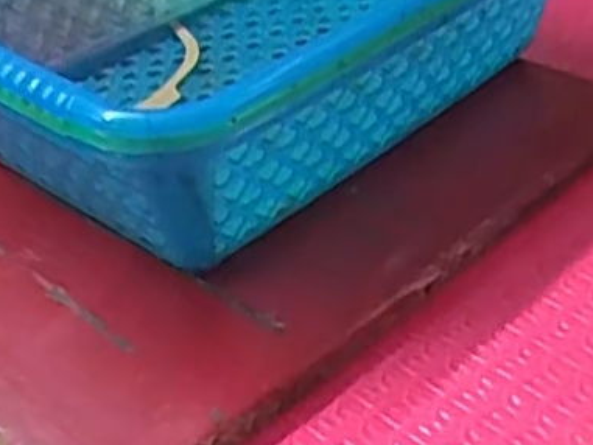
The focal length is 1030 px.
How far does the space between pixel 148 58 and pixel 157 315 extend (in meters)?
0.231

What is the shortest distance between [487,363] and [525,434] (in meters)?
0.046

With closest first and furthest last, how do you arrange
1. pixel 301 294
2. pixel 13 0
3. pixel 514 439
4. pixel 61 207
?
1. pixel 514 439
2. pixel 301 294
3. pixel 61 207
4. pixel 13 0

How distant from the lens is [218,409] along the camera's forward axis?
1.419ft

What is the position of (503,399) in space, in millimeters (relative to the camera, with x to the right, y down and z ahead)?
(89, 76, 442)

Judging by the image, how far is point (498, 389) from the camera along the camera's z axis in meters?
0.447

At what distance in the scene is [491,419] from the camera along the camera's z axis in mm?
433

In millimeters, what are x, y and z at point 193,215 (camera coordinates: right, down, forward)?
(-46, -3, 462)

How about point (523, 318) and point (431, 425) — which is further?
point (523, 318)

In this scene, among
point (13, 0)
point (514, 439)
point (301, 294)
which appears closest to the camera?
point (514, 439)

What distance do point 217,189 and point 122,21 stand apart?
0.258 meters

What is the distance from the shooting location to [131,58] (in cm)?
65.5

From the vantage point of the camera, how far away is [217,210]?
470mm

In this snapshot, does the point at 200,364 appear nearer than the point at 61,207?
Yes

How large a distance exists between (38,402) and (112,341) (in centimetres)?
4.4

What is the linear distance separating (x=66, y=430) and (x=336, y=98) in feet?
0.635

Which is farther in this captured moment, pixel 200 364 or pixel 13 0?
pixel 13 0

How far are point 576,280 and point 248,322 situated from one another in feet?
0.533

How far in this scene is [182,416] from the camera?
0.427m

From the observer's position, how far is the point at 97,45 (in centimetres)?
65.9

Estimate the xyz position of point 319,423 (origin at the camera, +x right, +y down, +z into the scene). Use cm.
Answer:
(1.0, 8.6, 44.2)

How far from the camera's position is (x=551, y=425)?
0.426 meters

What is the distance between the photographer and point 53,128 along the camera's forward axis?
438mm
